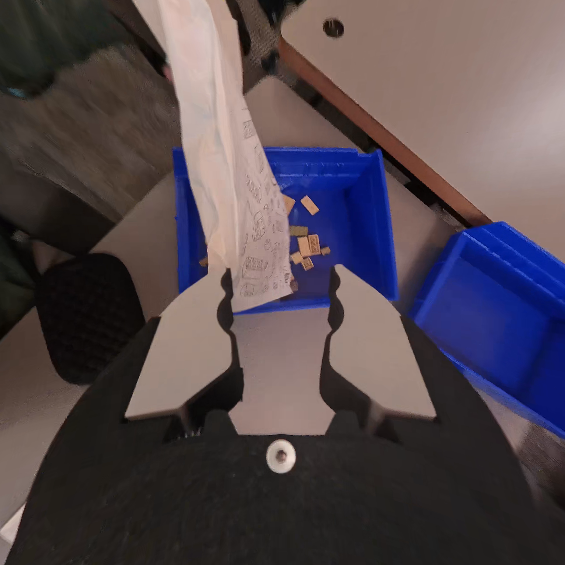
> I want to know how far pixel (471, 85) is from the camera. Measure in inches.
16.8 in.
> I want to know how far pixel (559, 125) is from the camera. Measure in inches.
17.4 in.
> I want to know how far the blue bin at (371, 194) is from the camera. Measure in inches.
14.5 in.
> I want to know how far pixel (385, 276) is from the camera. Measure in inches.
13.5 in.
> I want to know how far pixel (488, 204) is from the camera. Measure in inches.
15.9 in.
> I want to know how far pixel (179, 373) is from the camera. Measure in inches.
2.8 in.
